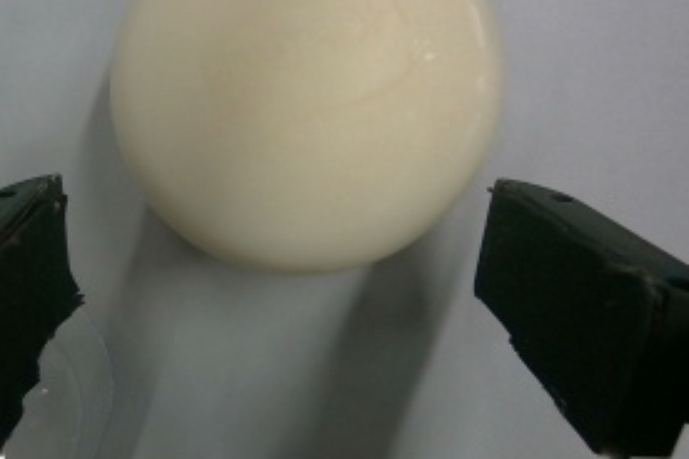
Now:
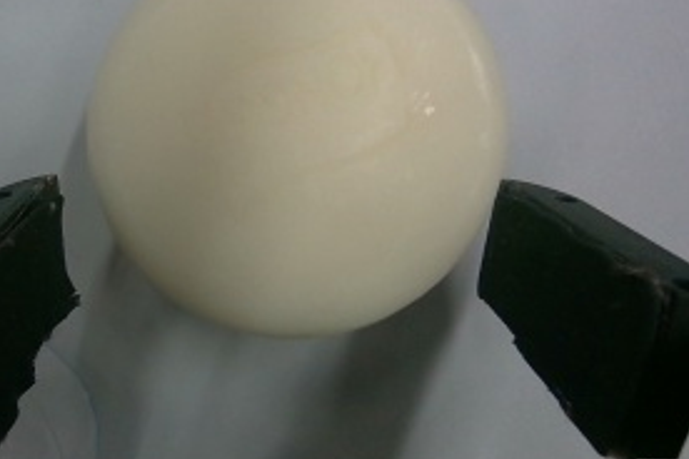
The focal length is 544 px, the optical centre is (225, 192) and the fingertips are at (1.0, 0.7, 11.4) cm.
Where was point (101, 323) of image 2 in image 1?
[118, 277]
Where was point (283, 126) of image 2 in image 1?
[293, 70]
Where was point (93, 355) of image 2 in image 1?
[110, 310]
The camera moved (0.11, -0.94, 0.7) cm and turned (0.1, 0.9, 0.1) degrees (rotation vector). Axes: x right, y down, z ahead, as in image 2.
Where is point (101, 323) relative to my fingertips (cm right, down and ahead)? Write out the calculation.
In image 1: (118, 277)
Lens distortion: small
Corrected for the turn = (118, 277) rotated by (-0.1, -0.9, -0.1) degrees = (109, 278)
Parallax in y = 278 - 323 = -45 px
Pixels from centre = 278 - 192 = 86 px
Depth = (focal length * move down - pixels from centre * move ahead) / parallax = (544 * (-0.94) - 86 * 0.7) / (-45) = (-511.36 - 60.2) / (-45) = -571.56 / (-45) = 12.7 cm
Right of the camera = (x - centre x) * depth / focal length = (101 - 225) * 12.7 / 544 = -2.9 cm
Down from the camera = (y - centre y) * depth / focal length = (323 - 192) * 12.7 / 544 = 3.1 cm
Offset = (right, down, depth) - fingertips = (-2.9, 3.1, 12.7) - (1.0, 0.7, 11.4) = (-3.9, 2.4, 1.3) cm
If I closed now, would that point be between the fingertips? no
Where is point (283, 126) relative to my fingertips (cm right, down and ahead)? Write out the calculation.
In image 1: (293, 70)
Lens distortion: small
Corrected for the turn = (293, 70) rotated by (-0.1, -0.9, -0.1) degrees = (284, 71)
Parallax in y = 71 - 126 = -55 px
Pixels from centre = 71 - 192 = -121 px
Depth = (focal length * move down - pixels from centre * move ahead) / parallax = (544 * (-0.94) - (-121) * 0.7) / (-55) = (-511.36 - (-84.7)) / (-55) = -426.66 / (-55) = 7.8 cm
Right of the camera = (x - centre x) * depth / focal length = (283 - 225) * 7.8 / 544 = 0.8 cm
Down from the camera = (y - centre y) * depth / focal length = (126 - 192) * 7.8 / 544 = -0.9 cm
Offset = (right, down, depth) - fingertips = (0.8, -0.9, 7.8) - (1.0, 0.7, 11.4) = (-0.2, -1.6, -3.6) cm
If I closed now, would that point be between the fingertips? no
